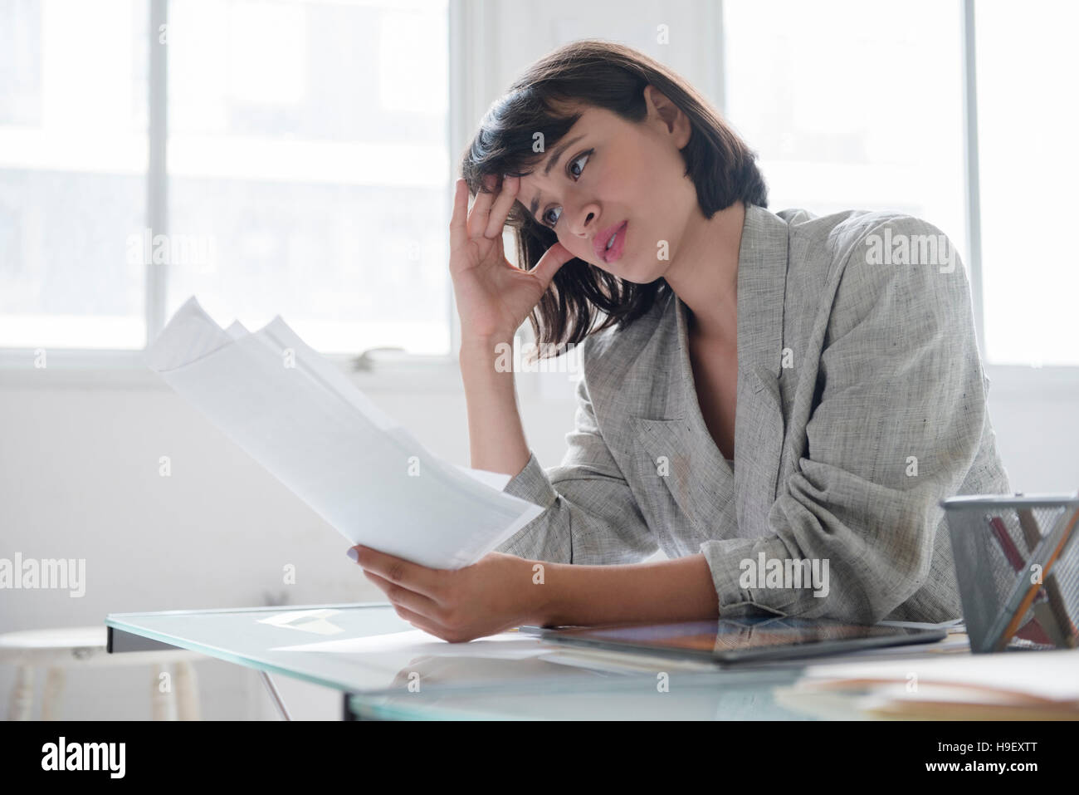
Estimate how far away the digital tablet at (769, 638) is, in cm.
64.1
